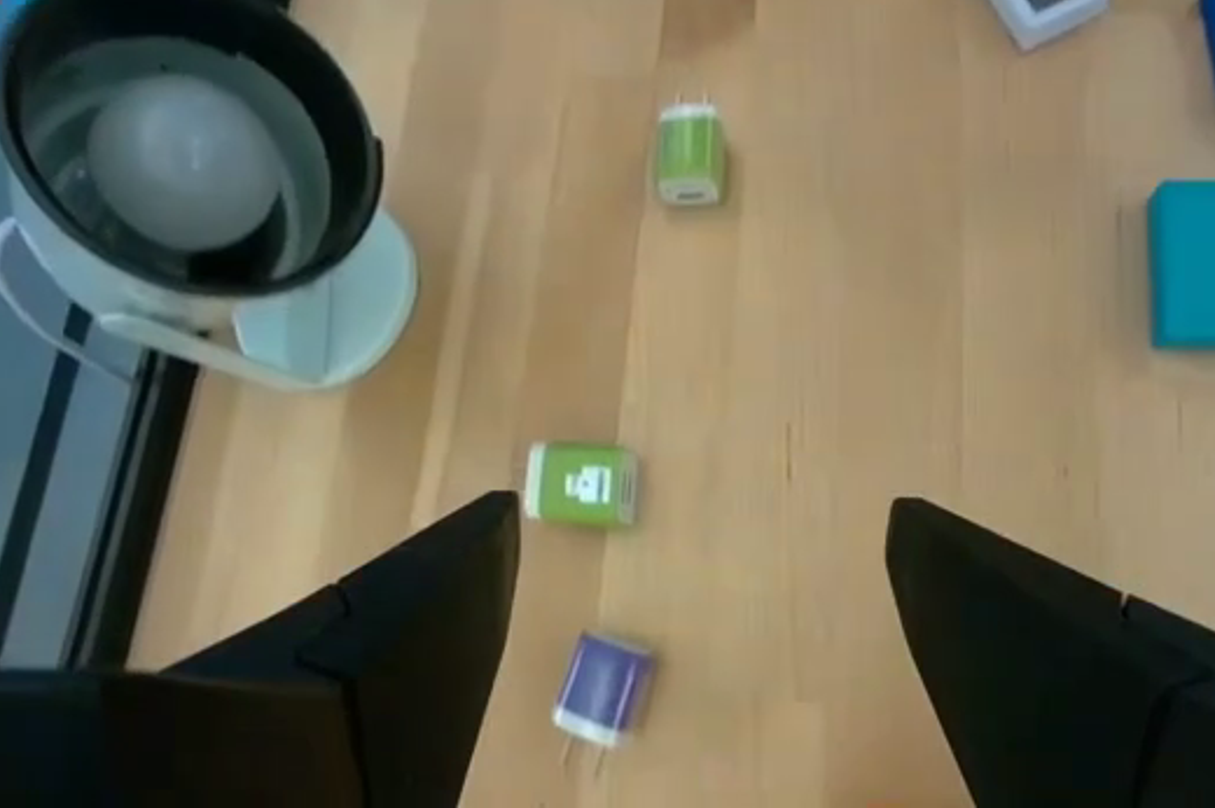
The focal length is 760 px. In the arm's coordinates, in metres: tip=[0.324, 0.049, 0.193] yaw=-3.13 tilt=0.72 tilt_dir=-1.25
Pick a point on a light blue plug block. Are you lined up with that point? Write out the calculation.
Light blue plug block: pixel (1213, 262)
Going straight down, the gripper lands at: (795, 603)
Error right in the picture ~ 0.158 m
Error up in the picture ~ 0.113 m
Picture right, in the arm's axes = (cos(yaw), sin(yaw)) = (cos(-3.13), sin(-3.13)) = (-1.000, -0.012)
Picture up, in the arm's axes = (-sin(yaw), cos(yaw)) = (0.012, -1.000)
Move = error right * picture right + error up * picture up = 0.158 * (-1.000, -0.012) + 0.113 * (0.012, -1.000) = (-0.157, -0.115) m
Target = tip + move = (0.324, 0.049) + (-0.157, -0.115) = (0.167, -0.066) m
Distance to move = sqrt((-0.157)**2 + (-0.115)**2) = 0.195 m
Lined up (within 0.02 m)? 0.195 >= 0.02, so no
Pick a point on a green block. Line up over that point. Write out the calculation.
Green block: pixel (580, 472)
Going straight down, the gripper lands at: (795, 603)
Error right in the picture ~ -0.076 m
Error up in the picture ~ 0.049 m
Picture right, in the arm's axes = (cos(yaw), sin(yaw)) = (cos(-3.13), sin(-3.13)) = (-1.000, -0.012)
Picture up, in the arm's axes = (-sin(yaw), cos(yaw)) = (0.012, -1.000)
Move = error right * picture right + error up * picture up = -0.076 * (-1.000, -0.012) + 0.049 * (0.012, -1.000) = (0.077, -0.048) m
Target = tip + move = (0.324, 0.049) + (0.077, -0.048) = (0.401, 0.001) m
Distance to move = sqrt(0.077**2 + (-0.048)**2) = 0.091 m
Lined up to begin with (within 0.02 m)? 0.091 >= 0.02, so no
